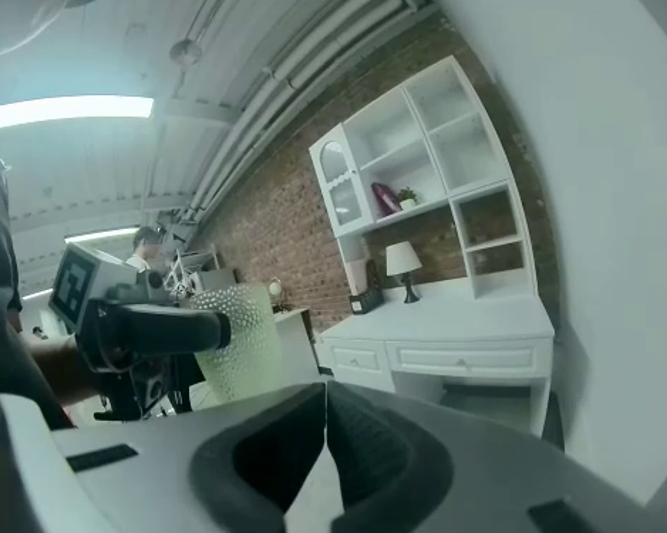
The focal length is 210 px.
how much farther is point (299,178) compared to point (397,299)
Relative to point (397,299), point (299,178) is further back by 1.7 feet.

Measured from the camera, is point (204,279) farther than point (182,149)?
Yes

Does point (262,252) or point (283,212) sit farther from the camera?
In terms of distance to the camera, between point (262,252) and point (283,212) the larger belongs to point (262,252).

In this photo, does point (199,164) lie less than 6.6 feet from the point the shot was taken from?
No

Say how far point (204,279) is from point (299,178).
The distance separating point (204,279) and point (299,178) is roughly 6.3 feet.

